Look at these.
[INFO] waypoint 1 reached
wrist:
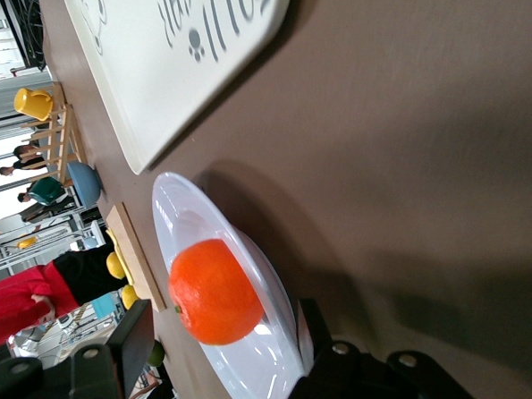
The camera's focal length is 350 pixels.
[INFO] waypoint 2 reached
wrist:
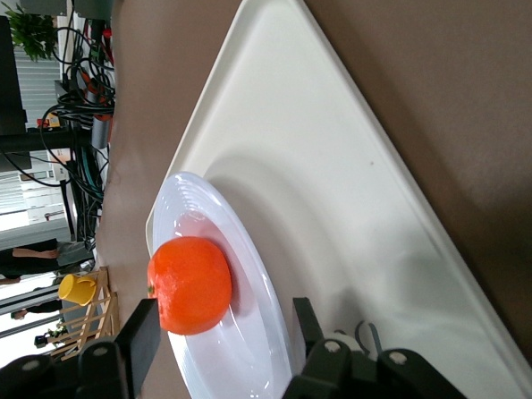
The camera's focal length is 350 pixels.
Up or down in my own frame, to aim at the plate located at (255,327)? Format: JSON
{"result": "down"}

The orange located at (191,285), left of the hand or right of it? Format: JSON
{"result": "left"}

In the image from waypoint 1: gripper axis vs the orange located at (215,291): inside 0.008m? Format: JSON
{"result": false}

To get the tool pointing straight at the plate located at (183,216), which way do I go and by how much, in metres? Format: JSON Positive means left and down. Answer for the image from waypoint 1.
{"left_m": 0.041, "down_m": -0.021}

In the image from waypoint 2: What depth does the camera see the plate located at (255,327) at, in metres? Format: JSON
{"result_m": 0.240}

